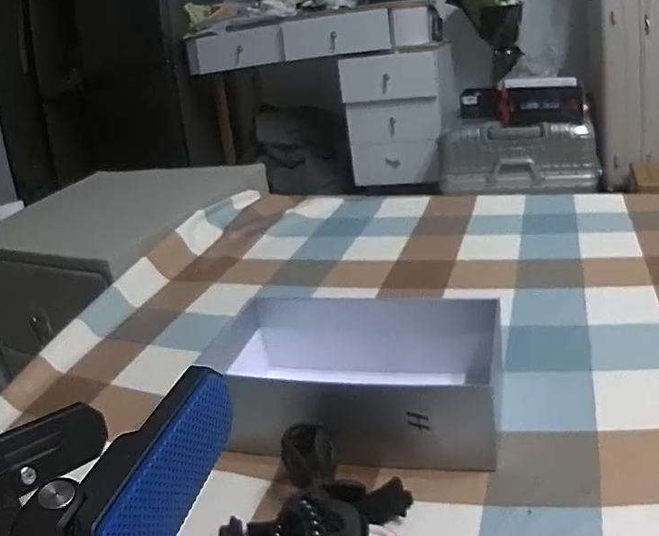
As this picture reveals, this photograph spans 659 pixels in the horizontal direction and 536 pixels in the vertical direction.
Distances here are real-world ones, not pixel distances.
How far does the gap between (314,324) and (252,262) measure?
0.827 feet

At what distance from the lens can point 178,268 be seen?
65.3 centimetres

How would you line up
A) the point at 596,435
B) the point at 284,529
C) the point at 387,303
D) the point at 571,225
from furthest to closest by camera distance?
the point at 571,225
the point at 387,303
the point at 596,435
the point at 284,529

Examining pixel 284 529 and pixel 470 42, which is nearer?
pixel 284 529

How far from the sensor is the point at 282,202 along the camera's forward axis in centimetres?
79.8

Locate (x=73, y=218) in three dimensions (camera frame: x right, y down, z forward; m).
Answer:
(-0.392, -0.064, 0.782)

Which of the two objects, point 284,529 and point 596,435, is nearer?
point 284,529

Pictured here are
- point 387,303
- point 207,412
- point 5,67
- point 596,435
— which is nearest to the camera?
point 207,412

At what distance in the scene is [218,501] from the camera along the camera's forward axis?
1.042ft

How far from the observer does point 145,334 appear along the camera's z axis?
52.6cm

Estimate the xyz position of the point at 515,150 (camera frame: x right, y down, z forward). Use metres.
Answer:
(0.529, -0.338, 1.515)

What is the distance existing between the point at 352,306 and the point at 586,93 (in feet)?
5.988

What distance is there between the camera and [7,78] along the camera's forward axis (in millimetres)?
2467

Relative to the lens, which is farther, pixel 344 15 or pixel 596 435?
pixel 344 15

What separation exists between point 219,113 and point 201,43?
33.4 centimetres

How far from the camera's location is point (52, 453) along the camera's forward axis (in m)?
0.148

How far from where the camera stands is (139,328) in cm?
54.0

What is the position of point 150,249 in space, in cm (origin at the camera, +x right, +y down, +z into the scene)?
(-21.6, -1.7, 64.8)

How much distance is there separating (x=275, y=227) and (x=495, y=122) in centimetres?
105.2

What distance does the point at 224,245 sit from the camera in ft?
2.314

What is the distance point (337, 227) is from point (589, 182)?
1.092 meters

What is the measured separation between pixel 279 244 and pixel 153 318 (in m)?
0.197

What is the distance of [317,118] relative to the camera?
7.243 ft
